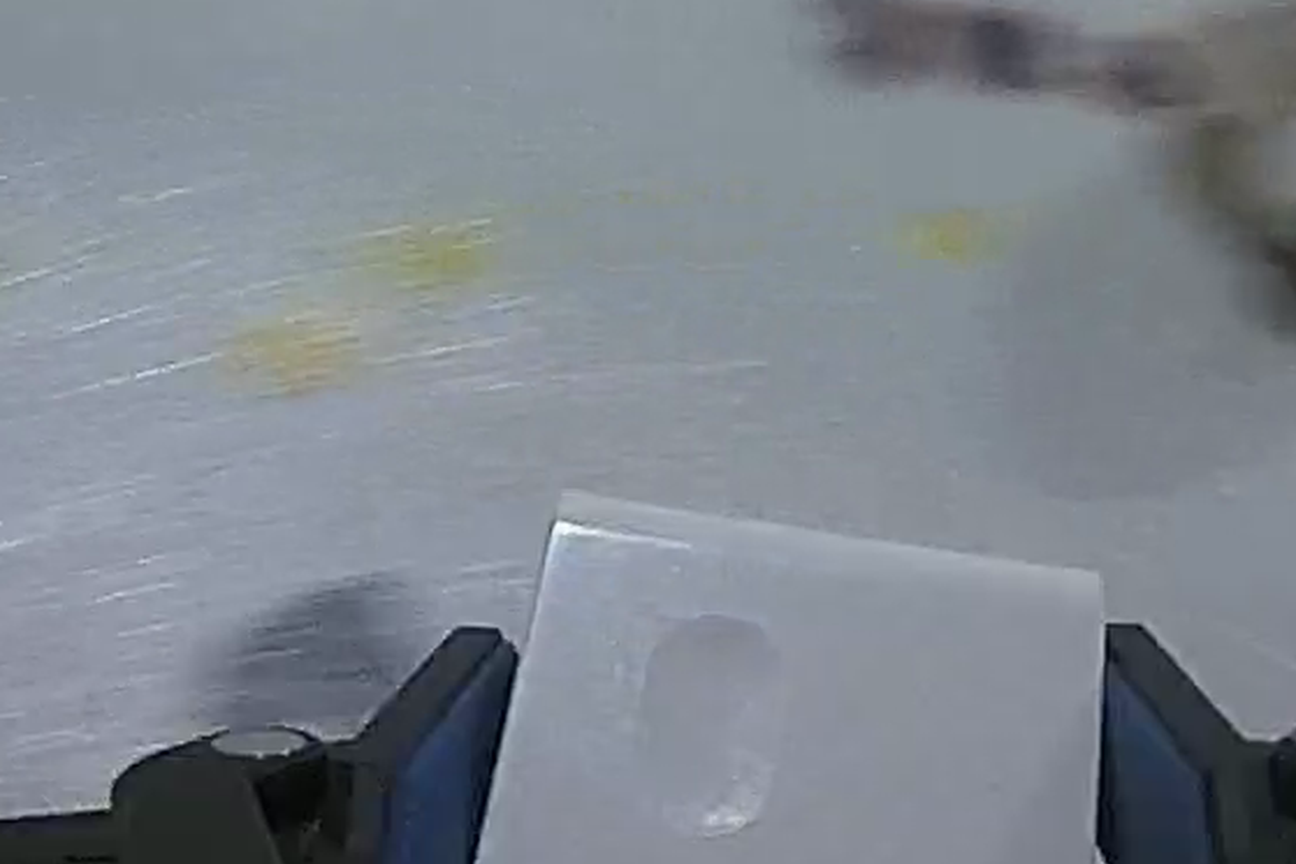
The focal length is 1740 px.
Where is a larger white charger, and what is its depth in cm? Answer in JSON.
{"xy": [798, 774], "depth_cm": 12.4}
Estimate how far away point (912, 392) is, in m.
0.24
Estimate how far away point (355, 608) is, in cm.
20.2
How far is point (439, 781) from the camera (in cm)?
11.5
